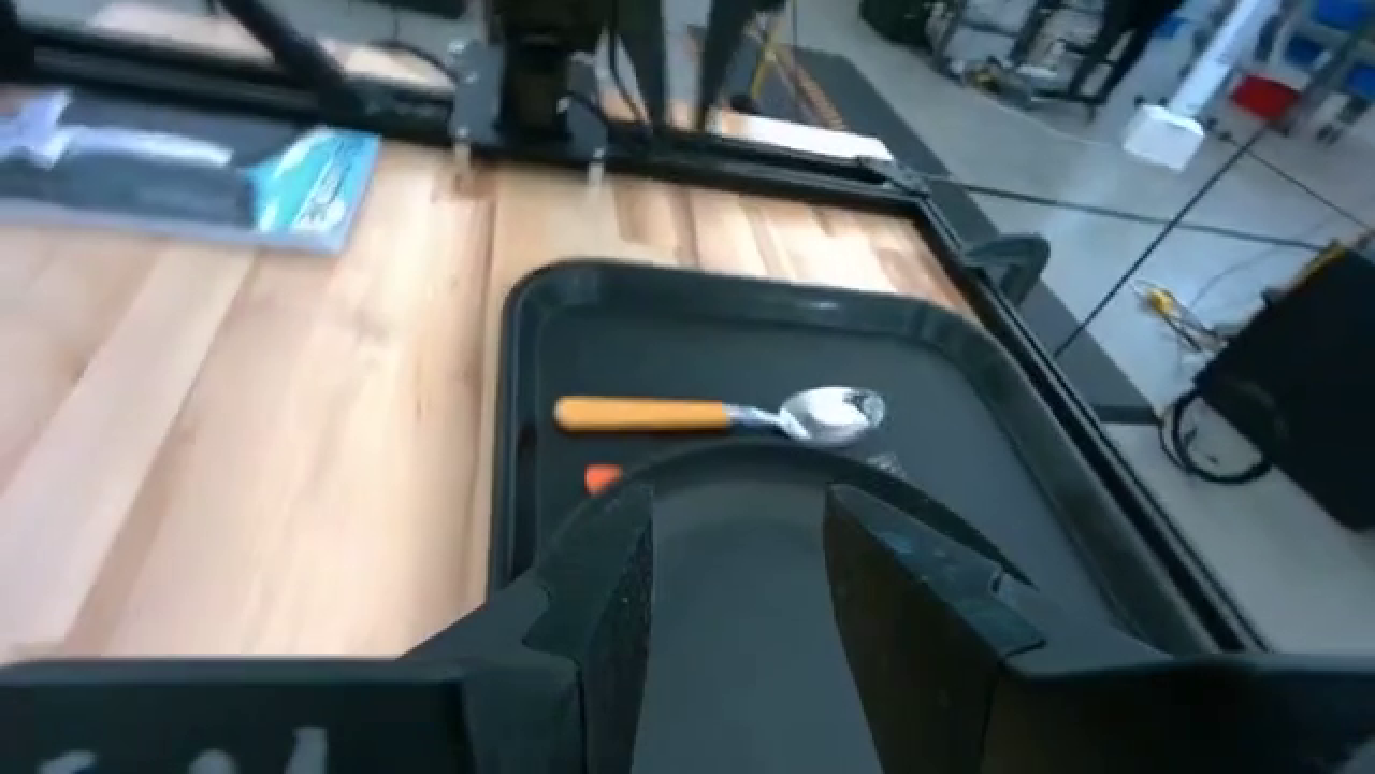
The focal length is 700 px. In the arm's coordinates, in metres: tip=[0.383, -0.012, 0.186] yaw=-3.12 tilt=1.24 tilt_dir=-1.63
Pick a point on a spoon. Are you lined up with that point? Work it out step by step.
Spoon: at (731, 416)
Spot straight below the gripper: below the image
Gap right in the image ≈ 0.059 m
Gap up in the image ≈ 0.230 m
Image right, in the arm's axes = (cos(yaw), sin(yaw)) = (cos(-3.12), sin(-3.12)) = (-1.000, -0.022)
Image up, in the arm's axes = (-sin(yaw), cos(yaw)) = (0.022, -1.000)
Move = gap right * image right + gap up * image up = 0.059 * (-1.000, -0.022) + 0.230 * (0.022, -1.000) = (-0.054, -0.231) m
New position = tip + move = (0.383, -0.012) + (-0.054, -0.231) = (0.329, -0.243) m
Length of the move = sqrt((-0.054)^2 + (-0.231)^2) = 0.237 m
Lined up (within 0.02 m)? 0.237 >= 0.02, so no
